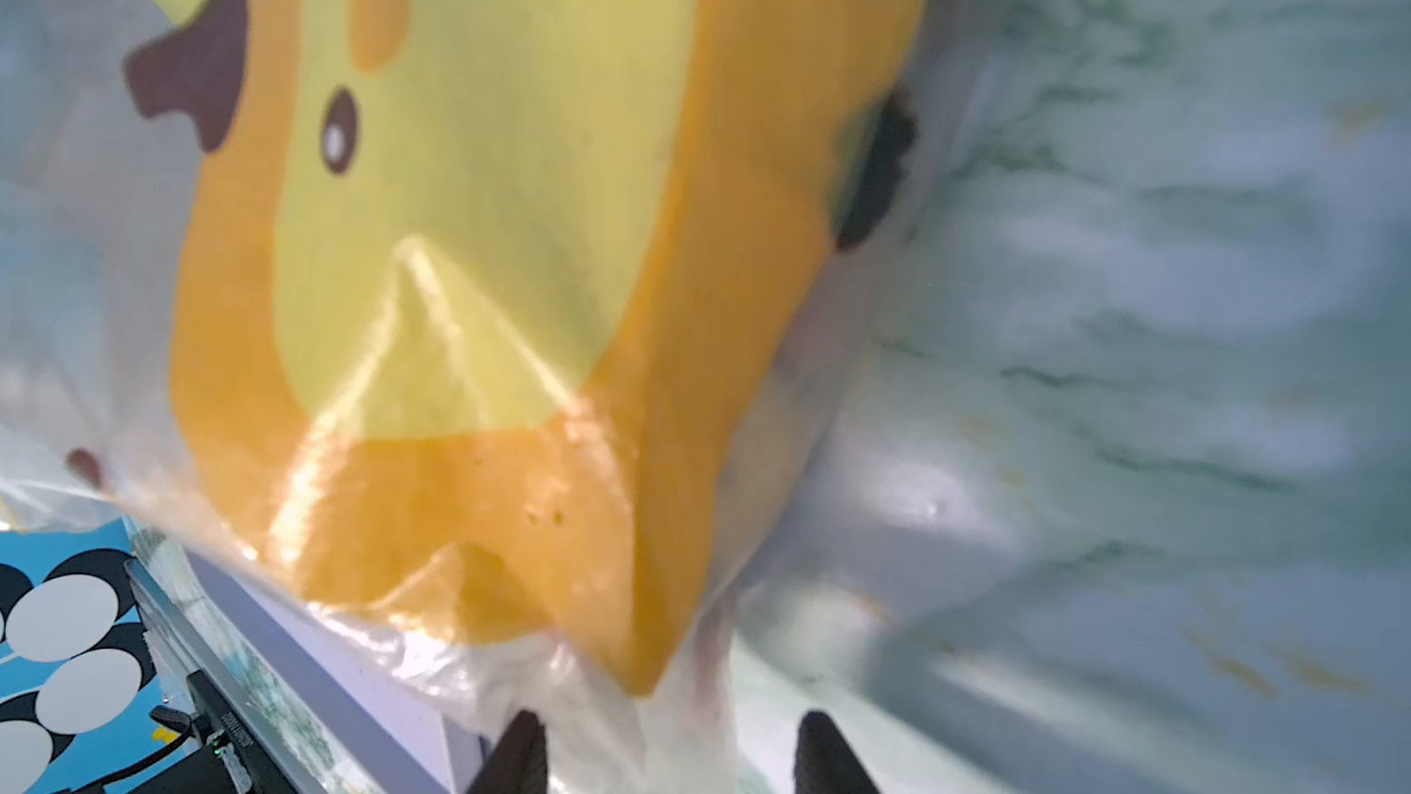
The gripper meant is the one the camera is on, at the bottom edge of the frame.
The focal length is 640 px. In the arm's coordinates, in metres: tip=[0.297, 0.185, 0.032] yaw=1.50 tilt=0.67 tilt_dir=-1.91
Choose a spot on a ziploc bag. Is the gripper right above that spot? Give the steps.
Ziploc bag: at (327, 175)
Spot straight below the gripper: (738, 660)
Error right in the picture ≈ -0.022 m
Error up in the picture ≈ 0.077 m
Picture right, in the arm's axes = (cos(yaw), sin(yaw)) = (cos(1.50), sin(1.50)) = (0.071, 0.997)
Picture up, in the arm's axes = (-sin(yaw), cos(yaw)) = (-0.997, 0.071)
Move = error right × picture right + error up × picture up = -0.022 × (0.071, 0.997) + 0.077 × (-0.997, 0.071) = (-0.078, -0.016) m
Goal = tip + move = (0.297, 0.185) + (-0.078, -0.016) = (0.219, 0.169) m
Distance to move = √((-0.078)² + (-0.016)²) = 0.080 m
Lined up (within 0.02 m)? 0.080 ≥ 0.02, so no
